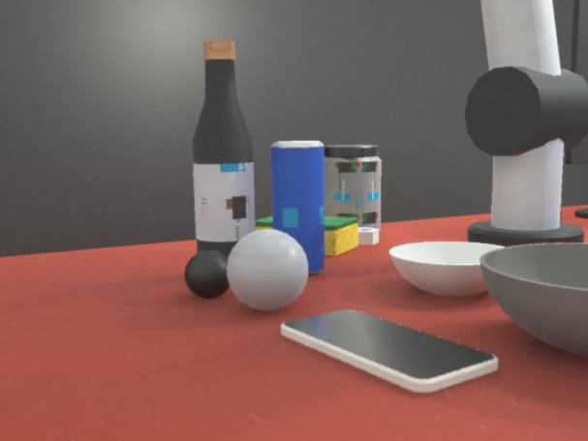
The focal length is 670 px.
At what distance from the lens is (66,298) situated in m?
0.598

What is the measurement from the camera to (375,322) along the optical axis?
48.1 centimetres

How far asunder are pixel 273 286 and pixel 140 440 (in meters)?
0.213

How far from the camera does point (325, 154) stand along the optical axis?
90.3 cm

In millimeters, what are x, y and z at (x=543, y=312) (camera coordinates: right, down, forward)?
(149, 55, 401)

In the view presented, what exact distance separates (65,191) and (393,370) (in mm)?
2643

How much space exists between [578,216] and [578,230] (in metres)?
0.369

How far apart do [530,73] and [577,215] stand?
453 millimetres

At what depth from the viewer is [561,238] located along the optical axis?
693 millimetres

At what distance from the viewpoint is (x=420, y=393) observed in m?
0.371

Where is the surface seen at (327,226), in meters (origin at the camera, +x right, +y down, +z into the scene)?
(0.039, 0.007, 0.767)

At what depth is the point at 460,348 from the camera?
0.421 m

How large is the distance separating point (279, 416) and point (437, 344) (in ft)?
0.437

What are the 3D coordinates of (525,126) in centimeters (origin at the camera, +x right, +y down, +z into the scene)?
(23.2, -9.5, 68.1)

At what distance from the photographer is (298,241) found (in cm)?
66.0

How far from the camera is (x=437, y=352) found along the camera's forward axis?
41.5cm

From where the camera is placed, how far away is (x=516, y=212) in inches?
28.26

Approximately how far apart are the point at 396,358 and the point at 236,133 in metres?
0.313
